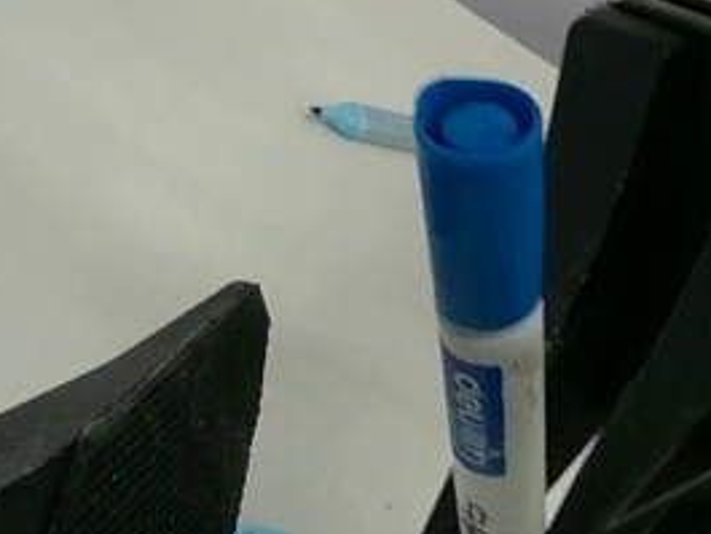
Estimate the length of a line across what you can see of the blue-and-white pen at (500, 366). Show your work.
Physical size ≈ 1.4 cm
Edges: (444, 366), (543, 366)
Apparent size = 543 − 444 = 99 px
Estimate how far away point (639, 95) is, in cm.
19.5
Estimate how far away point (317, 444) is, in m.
0.441
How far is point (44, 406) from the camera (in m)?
0.099
